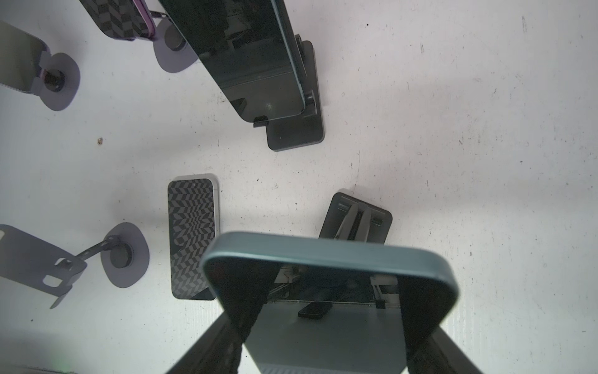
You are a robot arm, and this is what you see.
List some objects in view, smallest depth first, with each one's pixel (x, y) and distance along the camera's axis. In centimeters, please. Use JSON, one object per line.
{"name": "black smartphone", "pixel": [249, 48], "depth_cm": 16.1}
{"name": "black smartphone", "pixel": [128, 20], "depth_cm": 22.6}
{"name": "black phone stand", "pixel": [306, 128], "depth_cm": 25.0}
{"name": "black smartphone", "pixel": [193, 201], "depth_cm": 27.8}
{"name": "gray metal phone stand", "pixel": [173, 53], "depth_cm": 30.1}

